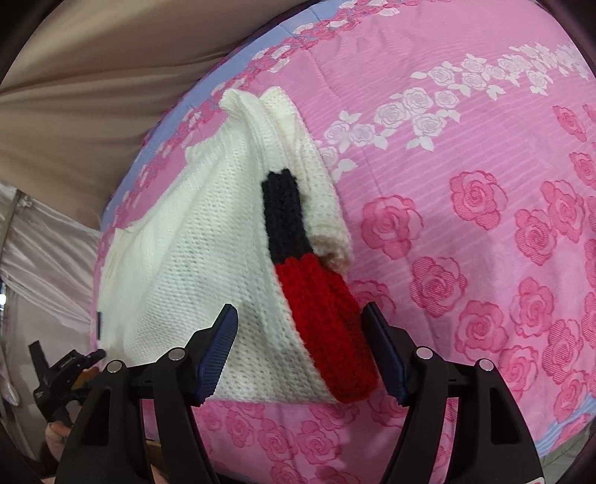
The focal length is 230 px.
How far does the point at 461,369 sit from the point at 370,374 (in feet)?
0.149

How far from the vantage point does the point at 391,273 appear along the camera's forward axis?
12.3 cm

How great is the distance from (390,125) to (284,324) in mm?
153

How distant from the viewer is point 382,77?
15.7cm

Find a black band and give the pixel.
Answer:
[285, 212]

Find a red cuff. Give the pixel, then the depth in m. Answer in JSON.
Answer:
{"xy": [328, 328], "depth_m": 0.100}

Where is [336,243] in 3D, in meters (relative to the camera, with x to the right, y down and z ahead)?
(0.019, -0.004, 0.115)

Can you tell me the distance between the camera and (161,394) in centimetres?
5.0

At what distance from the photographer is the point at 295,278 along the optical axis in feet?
0.350

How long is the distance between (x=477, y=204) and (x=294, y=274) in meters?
0.113

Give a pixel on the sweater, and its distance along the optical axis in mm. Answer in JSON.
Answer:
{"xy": [201, 238], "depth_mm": 159}

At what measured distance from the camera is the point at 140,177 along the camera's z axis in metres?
0.447

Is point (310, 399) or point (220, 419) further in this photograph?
point (220, 419)

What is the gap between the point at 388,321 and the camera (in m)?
0.118

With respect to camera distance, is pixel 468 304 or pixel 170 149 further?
pixel 170 149

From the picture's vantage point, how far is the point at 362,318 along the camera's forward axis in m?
0.105

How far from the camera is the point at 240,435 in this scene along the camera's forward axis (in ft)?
0.474

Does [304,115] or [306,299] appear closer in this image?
[306,299]

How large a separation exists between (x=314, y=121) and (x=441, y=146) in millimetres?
114

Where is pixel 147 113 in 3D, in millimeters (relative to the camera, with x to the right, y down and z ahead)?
(-481, -432, 508)
